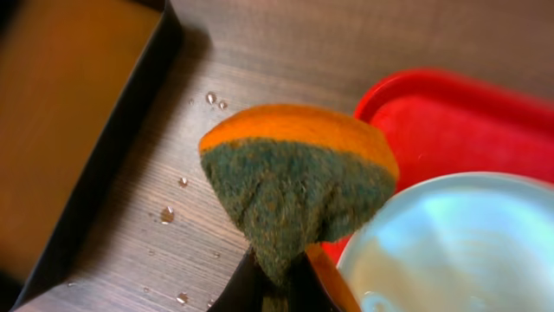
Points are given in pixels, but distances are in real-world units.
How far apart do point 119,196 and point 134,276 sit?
66 mm

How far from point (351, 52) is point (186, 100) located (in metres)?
0.14

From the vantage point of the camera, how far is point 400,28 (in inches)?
8.55

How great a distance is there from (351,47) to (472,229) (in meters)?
0.16

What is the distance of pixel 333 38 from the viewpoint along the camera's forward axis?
22.4 cm

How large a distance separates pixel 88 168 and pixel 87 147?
44mm

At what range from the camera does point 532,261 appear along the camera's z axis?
0.593 feet

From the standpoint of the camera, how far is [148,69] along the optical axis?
0.22m

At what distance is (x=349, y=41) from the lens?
22.2 centimetres

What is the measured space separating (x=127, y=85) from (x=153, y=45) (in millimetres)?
36

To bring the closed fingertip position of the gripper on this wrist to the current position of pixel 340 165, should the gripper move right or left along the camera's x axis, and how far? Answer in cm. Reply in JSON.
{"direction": "right", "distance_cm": 1.7}

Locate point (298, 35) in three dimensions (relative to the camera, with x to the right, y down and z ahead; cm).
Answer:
(1.7, -9.9, 22.9)

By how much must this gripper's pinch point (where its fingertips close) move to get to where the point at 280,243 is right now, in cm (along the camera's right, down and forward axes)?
(0.2, -1.1, -2.1)

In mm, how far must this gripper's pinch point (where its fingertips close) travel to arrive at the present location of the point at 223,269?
134

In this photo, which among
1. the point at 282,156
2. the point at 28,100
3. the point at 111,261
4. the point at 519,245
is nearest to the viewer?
the point at 282,156

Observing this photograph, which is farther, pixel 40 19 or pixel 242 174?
pixel 40 19

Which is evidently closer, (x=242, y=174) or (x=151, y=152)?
(x=242, y=174)

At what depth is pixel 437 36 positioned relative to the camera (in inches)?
8.35

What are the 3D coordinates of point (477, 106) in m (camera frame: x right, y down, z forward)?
(0.140, -0.035, 0.195)

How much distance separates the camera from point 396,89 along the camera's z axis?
20.3cm

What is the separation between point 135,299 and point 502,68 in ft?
1.08

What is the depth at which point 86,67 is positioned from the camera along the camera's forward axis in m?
0.25

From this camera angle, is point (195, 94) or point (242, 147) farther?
point (195, 94)

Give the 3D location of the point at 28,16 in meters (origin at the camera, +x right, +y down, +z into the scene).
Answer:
(-0.238, -0.134, 0.266)

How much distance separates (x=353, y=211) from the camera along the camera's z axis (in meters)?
0.08

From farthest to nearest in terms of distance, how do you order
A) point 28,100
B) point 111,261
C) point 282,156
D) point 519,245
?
point 28,100
point 111,261
point 519,245
point 282,156

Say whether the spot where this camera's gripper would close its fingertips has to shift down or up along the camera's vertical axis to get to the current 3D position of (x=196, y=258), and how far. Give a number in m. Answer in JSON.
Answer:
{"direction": "down", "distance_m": 0.045}
